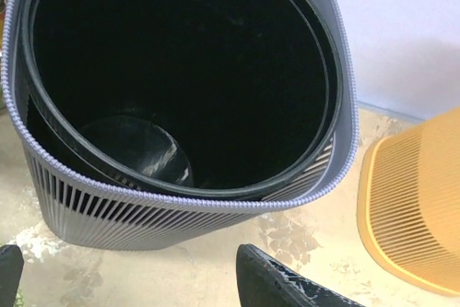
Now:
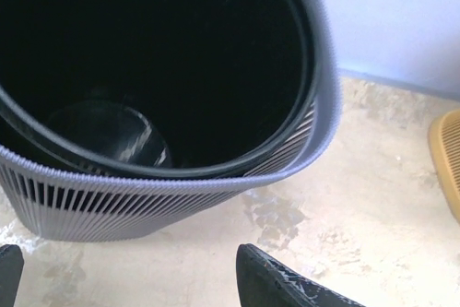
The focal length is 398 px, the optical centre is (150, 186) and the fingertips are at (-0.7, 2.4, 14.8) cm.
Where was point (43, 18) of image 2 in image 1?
[89, 37]
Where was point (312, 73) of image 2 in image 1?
[332, 111]
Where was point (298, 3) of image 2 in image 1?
[325, 45]
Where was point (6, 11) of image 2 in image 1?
[58, 29]
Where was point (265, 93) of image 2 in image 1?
[289, 125]
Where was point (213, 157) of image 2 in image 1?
[233, 180]
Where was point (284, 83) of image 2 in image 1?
[306, 117]
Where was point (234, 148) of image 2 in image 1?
[254, 174]
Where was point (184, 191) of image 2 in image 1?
[206, 210]
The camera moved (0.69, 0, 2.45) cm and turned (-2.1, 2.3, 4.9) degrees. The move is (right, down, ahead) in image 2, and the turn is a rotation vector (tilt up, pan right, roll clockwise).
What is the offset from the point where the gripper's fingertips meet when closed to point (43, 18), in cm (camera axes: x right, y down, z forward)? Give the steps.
Same point in image 1: (89, 37)
Lens distortion: small
With the camera's turn undone = (89, 37) rotated by (2.1, -2.3, -4.9) degrees = (58, 26)
Disparity in x = 58 - 43 = 15 px
Pixels from centre = 58 - 150 = -92 px
Depth = (focal length × move right - pixels from centre × move ahead) / disparity = (398 × 0.69 - (-92) × 2.45) / 15 = (274.62 - (-225.4)) / 15 = 500.02 / 15 = 33.3 cm
Right of the camera ≈ -9.0 cm
Down from the camera ≈ -14.2 cm
Offset = (right, down, depth) - fingertips = (-9.0, -14.2, 33.3) - (-0.7, 2.4, 14.8) = (-8.3, -16.6, 18.5) cm
Between the fingers? no
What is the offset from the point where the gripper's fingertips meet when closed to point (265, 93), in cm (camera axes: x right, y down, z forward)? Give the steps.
Same point in image 1: (289, 125)
Lens distortion: small
With the camera's turn undone = (289, 125) rotated by (2.1, -2.3, -4.9) degrees = (266, 100)
Disparity in y = 100 - 93 = 7 px, too small to triangulate
Depth by eye ≈ 31.1 cm
Right of the camera = (x - centre x) × depth / focal length = (265 - 150) × 31.1 / 398 = 9.0 cm
Down from the camera = (y - centre y) × depth / focal length = (93 - 186) × 31.1 / 398 = -7.3 cm
Offset = (right, down, depth) - fingertips = (9.0, -7.3, 31.1) - (-0.7, 2.4, 14.8) = (9.7, -9.7, 16.3) cm
Between the fingers? no
